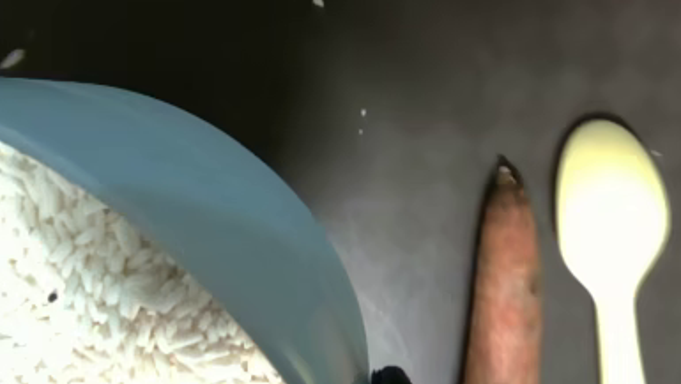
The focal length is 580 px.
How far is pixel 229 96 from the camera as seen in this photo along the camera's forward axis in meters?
0.159

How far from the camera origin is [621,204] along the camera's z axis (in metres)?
0.167

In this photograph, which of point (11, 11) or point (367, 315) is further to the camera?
point (367, 315)

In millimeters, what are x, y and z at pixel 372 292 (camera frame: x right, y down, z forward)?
(10, 31, 178)

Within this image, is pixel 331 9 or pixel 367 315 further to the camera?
pixel 367 315

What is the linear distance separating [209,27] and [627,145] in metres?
0.123

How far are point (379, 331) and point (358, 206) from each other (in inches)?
1.67

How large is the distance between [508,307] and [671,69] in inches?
3.31

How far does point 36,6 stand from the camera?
0.149 meters

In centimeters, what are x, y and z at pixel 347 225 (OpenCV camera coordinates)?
(0.2, 1.0, 17.1)

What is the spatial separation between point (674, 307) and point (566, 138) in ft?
0.237

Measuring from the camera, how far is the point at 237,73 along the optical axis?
0.157 meters

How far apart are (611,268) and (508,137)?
5.2 centimetres

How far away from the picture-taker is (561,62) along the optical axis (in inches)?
6.36

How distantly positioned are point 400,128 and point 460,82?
0.070 ft

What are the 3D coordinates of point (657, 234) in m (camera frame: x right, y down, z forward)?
(0.096, 0.013, 0.170)

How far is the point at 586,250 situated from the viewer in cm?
17.1

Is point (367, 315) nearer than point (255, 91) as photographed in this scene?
No

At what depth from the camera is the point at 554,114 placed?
6.52 inches

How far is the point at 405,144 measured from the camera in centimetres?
16.5

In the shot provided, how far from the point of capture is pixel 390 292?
179 mm
